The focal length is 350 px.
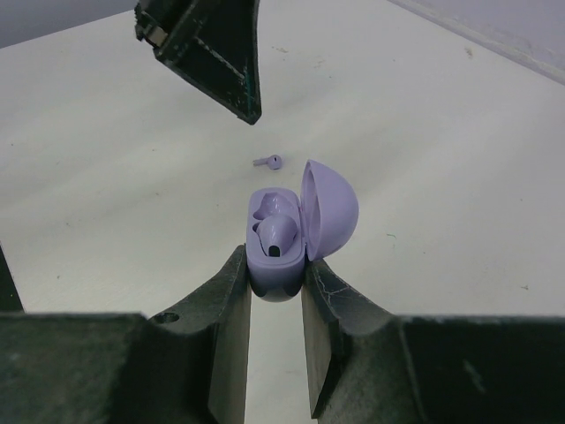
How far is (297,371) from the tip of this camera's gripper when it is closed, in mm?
157

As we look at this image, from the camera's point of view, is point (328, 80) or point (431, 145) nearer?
point (431, 145)

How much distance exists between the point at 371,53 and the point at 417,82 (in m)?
0.093

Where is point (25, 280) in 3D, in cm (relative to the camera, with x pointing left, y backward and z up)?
(23.2, -30.7, -6.1)

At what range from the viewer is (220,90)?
0.232 metres

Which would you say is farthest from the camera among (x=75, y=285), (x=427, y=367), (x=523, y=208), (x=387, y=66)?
(x=387, y=66)

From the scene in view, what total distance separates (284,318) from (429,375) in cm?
26.7

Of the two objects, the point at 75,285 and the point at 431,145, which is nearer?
the point at 75,285

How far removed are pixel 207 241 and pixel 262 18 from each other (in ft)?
1.457

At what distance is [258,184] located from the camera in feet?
1.227

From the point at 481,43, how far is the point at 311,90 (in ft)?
1.003

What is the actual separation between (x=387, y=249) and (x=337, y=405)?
274 millimetres

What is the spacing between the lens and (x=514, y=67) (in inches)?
20.13

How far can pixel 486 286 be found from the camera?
0.307 m

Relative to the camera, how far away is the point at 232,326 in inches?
3.25

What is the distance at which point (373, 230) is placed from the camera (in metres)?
0.341

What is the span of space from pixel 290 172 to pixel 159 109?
19.9cm

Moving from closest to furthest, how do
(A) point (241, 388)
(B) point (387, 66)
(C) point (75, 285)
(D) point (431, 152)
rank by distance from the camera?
(A) point (241, 388) → (C) point (75, 285) → (D) point (431, 152) → (B) point (387, 66)

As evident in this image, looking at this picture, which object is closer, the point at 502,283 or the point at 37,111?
the point at 502,283

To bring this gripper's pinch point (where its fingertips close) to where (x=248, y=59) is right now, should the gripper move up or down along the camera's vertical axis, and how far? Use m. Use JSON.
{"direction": "up", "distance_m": 0.119}

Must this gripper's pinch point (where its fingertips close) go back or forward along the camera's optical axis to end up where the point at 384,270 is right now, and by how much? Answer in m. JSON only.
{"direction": "forward", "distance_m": 0.166}

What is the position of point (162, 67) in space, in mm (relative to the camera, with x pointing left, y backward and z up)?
(175, -500, 213)

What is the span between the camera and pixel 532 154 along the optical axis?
15.98 inches

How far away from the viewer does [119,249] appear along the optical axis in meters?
0.326

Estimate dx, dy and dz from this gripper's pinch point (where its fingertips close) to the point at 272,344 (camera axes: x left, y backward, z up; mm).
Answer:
(6, -127, -89)

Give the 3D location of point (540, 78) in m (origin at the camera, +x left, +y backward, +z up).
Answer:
(-0.375, -0.495, 0.196)

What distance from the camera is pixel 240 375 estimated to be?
0.099m
